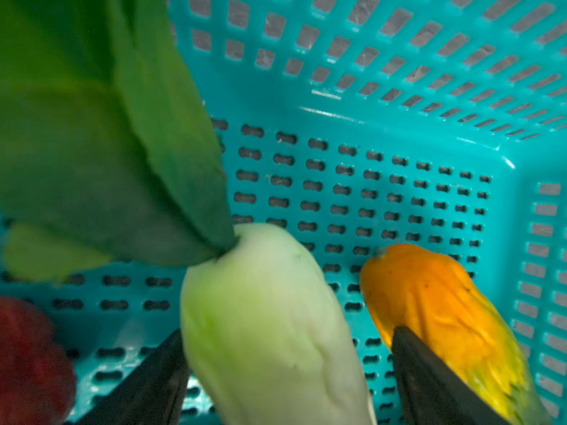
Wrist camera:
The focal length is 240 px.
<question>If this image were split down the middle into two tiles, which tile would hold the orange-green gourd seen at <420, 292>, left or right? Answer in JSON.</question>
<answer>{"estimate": "right"}</answer>
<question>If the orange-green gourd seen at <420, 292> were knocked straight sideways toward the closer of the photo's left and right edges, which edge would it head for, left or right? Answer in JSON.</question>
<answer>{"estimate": "right"}</answer>
